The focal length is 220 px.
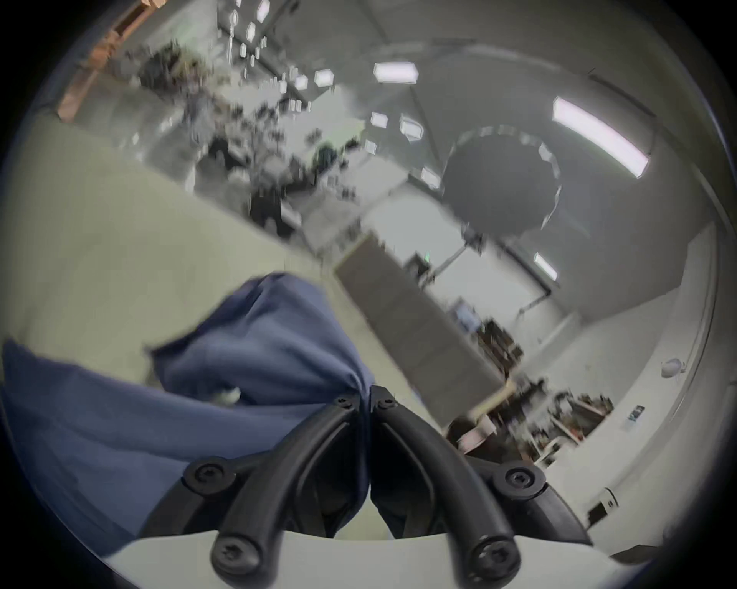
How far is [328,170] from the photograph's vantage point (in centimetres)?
218.3

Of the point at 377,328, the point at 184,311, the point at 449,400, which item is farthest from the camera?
the point at 377,328

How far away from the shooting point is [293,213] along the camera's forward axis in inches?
97.73

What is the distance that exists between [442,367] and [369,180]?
280.5 cm

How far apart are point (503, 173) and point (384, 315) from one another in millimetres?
1192

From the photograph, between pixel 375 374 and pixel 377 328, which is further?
pixel 377 328

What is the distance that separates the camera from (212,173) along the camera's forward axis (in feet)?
6.849

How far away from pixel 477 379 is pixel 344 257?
99.9 centimetres

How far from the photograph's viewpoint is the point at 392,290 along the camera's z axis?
1117mm

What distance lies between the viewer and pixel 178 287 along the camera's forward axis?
0.331 m

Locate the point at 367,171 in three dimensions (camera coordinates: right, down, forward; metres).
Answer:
(-0.016, -1.869, 2.953)

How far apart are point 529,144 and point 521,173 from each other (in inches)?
9.13

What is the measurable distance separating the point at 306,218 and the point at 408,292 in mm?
2825

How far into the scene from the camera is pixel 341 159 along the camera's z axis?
2.137m

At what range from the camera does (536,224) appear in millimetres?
1021

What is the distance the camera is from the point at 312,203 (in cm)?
336.3

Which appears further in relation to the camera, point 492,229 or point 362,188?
point 362,188

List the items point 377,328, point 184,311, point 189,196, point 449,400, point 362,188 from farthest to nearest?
point 362,188
point 377,328
point 449,400
point 189,196
point 184,311

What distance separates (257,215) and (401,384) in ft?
7.455

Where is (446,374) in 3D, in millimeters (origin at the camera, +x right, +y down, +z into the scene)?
(347, 352, 890)

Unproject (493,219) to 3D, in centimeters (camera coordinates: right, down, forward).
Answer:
(80.7, -49.8, 121.3)

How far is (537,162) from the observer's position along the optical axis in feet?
3.012

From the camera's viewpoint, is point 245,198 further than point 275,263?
Yes
